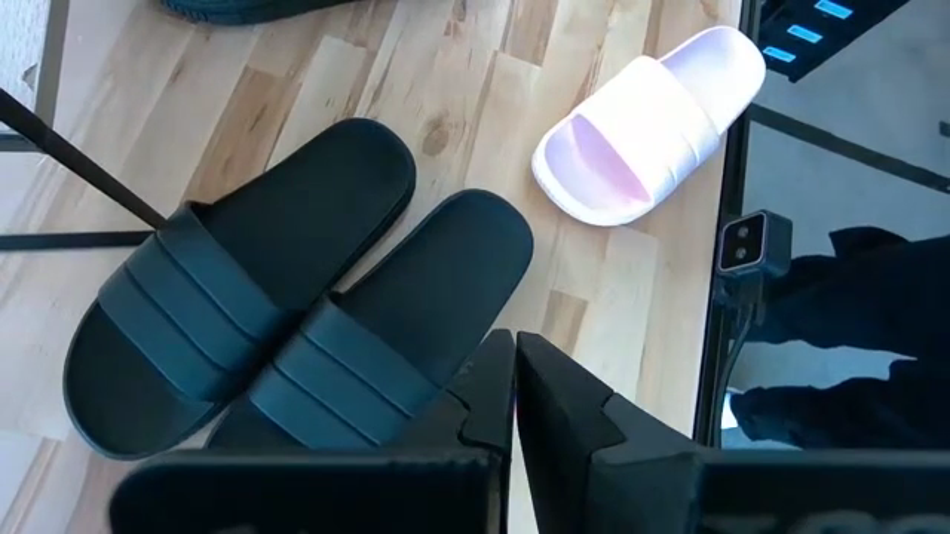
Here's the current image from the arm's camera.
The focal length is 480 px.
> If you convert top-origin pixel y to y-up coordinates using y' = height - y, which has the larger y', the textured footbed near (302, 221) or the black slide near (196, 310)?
The textured footbed.
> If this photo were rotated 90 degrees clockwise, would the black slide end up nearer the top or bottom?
Top.
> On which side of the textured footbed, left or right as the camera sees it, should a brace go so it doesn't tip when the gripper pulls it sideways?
Right.
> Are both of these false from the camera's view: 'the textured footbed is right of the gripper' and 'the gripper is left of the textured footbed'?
Yes.
